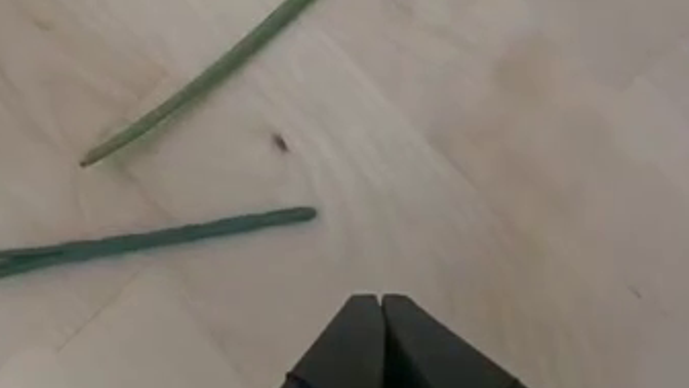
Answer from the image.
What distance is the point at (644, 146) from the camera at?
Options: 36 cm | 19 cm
19 cm
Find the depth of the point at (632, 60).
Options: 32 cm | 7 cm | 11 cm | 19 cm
19 cm
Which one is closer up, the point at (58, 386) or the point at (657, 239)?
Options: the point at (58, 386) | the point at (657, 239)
the point at (657, 239)
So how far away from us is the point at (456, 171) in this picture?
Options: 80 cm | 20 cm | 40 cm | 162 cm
20 cm
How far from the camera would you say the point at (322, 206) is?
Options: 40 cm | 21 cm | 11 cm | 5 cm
21 cm
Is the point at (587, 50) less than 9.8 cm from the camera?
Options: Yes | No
No
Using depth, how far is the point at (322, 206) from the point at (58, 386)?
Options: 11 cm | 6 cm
11 cm
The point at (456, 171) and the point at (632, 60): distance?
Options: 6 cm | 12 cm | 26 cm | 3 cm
6 cm
